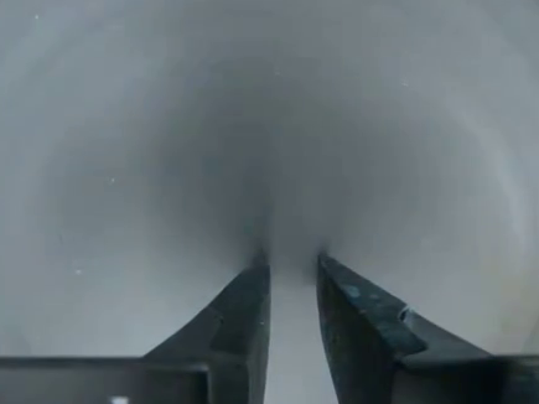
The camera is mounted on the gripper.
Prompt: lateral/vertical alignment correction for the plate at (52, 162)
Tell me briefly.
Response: Roughly 61 mm to the left and 30 mm up.

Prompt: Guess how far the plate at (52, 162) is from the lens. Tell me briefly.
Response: 98 mm, roughly.

